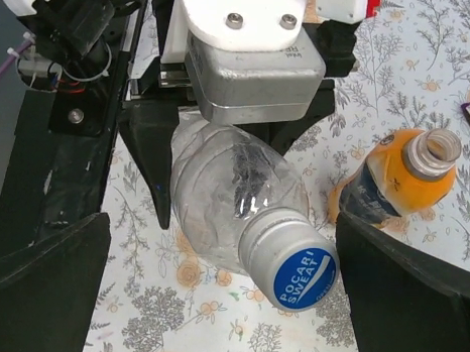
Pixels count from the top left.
| forward distance from the jaw tips along the gripper's axis to the orange bottle at pixel (401, 178) | 4.1 inches |
| the blue-topped cap at pixel (290, 265) horizontal side vs hand | Right |
| the orange bottle at pixel (401, 178) left/right of gripper | Right |
| the blue-topped cap at pixel (290, 265) camera range | 5.1 inches |
